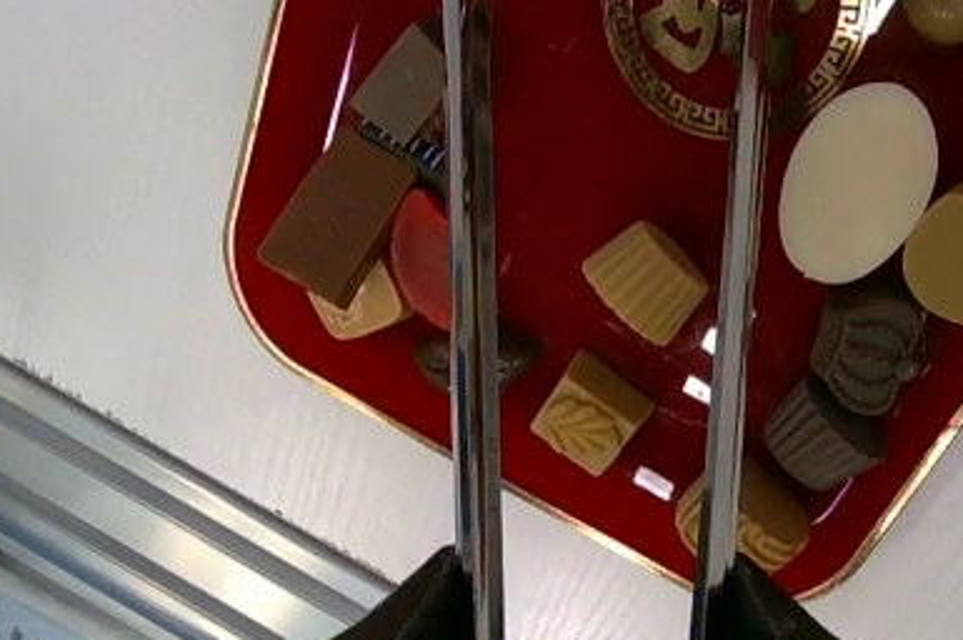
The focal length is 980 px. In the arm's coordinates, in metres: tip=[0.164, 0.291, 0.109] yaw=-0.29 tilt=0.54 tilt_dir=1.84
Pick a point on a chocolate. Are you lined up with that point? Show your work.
Chocolate: at (859, 178)
Spot straight below the gripper: (721, 376)
Offset right in the picture ~ 0.028 m
Offset up in the picture ~ 0.050 m
Picture right, in the arm's axes = (cos(yaw), sin(yaw)) = (cos(-0.29), sin(-0.29)) = (0.958, -0.286)
Picture up, in the arm's axes = (-sin(yaw), cos(yaw)) = (0.286, 0.958)
Move = offset right * picture right + offset up * picture up = 0.028 * (0.958, -0.286) + 0.050 * (0.286, 0.958) = (0.041, 0.040) m
Goal = tip + move = (0.164, 0.291) + (0.041, 0.040) = (0.205, 0.331) m
Distance to move = sqrt(0.041**2 + 0.040**2) = 0.057 m
Lined up (within 0.02 m)? 0.057 >= 0.02, so no
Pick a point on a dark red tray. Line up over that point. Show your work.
Dark red tray: at (559, 8)
Spot straight below the gripper: (721, 376)
Offset right in the picture ~ -0.038 m
Offset up in the picture ~ 0.078 m
Picture right, in the arm's axes = (cos(yaw), sin(yaw)) = (cos(-0.29), sin(-0.29)) = (0.958, -0.286)
Picture up, in the arm's axes = (-sin(yaw), cos(yaw)) = (0.286, 0.958)
Move = offset right * picture right + offset up * picture up = -0.038 * (0.958, -0.286) + 0.078 * (0.286, 0.958) = (-0.014, 0.086) m
Goal = tip + move = (0.164, 0.291) + (-0.014, 0.086) = (0.150, 0.377) m
Distance to move = sqrt((-0.014)**2 + 0.086**2) = 0.087 m
Lined up already (within 0.02 m)? 0.087 >= 0.02, so no
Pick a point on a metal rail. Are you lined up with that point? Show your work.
Metal rail: at (108, 508)
Spot straight below the gripper: (721, 376)
Offset right in the picture ~ -0.196 m
Offset up in the picture ~ -0.068 m
Picture right, in the arm's axes = (cos(yaw), sin(yaw)) = (cos(-0.29), sin(-0.29)) = (0.958, -0.286)
Picture up, in the arm's axes = (-sin(yaw), cos(yaw)) = (0.286, 0.958)
Move = offset right * picture right + offset up * picture up = -0.196 * (0.958, -0.286) + (-0.068) * (0.286, 0.958) = (-0.207, -0.009) m
Goal = tip + move = (0.164, 0.291) + (-0.207, -0.009) = (-0.043, 0.282) m
Distance to move = sqrt((-0.207)**2 + (-0.009)**2) = 0.207 m
Lined up (within 0.02 m)? 0.207 >= 0.02, so no
